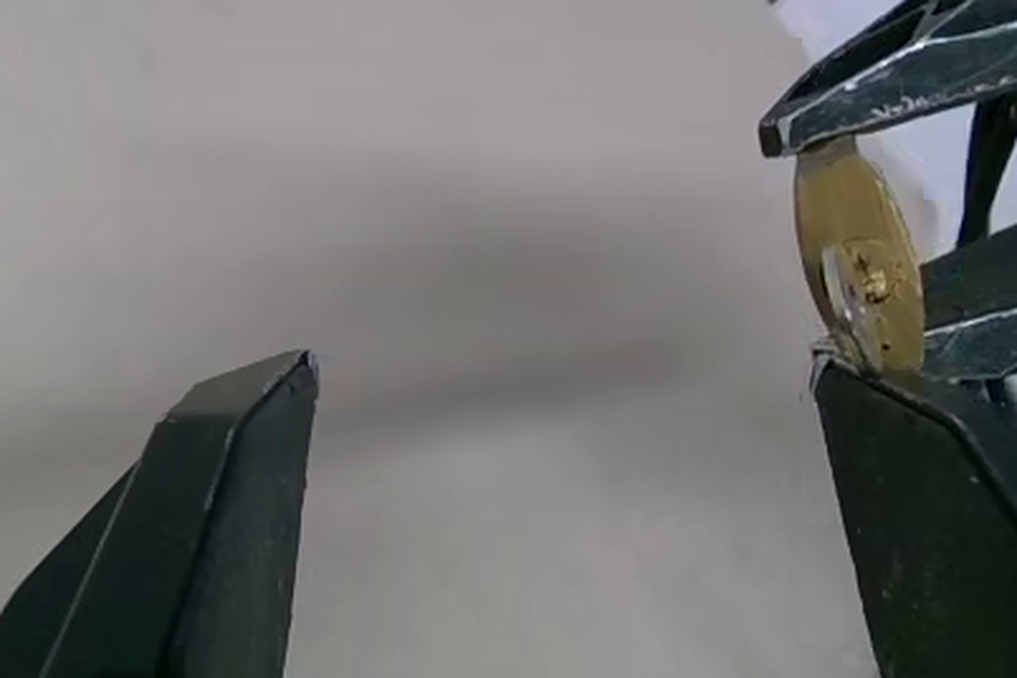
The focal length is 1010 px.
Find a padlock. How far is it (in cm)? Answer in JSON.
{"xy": [856, 259], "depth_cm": 10.0}
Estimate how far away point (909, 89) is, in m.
0.104
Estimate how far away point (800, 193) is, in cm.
10.5
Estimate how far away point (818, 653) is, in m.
0.329
